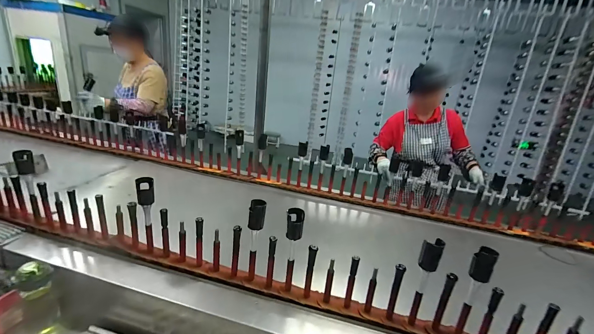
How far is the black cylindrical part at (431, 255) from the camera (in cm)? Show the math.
Opposite edges: (437, 238), (427, 272)
Actual size ≈ 7.9 cm
Size in pixels = √((437 − 427)² + (272 − 238)²) = 35 px
Focal length ≈ 280 px
Distance from the camera = focal length × actual size / size in pixels = 280 × 7.9 / 35 = 63.2 cm
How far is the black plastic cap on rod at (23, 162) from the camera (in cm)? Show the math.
Opposite edges: (23, 149), (23, 175)
Actual size ≈ 7.8 cm
Size in pixels = 175 − 149 = 26 px
Distance from the camera = focal length × actual size / size in pixels = 280 × 7.8 / 26 = 84.0 cm
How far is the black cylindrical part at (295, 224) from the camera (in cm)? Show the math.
Opposite edges: (296, 207), (295, 241)
Actual size ≈ 8.0 cm
Size in pixels = √((296 − 295)² + (241 − 207)²) = 34 px
Distance from the camera = focal length × actual size / size in pixels = 280 × 8.0 / 34 = 65.9 cm
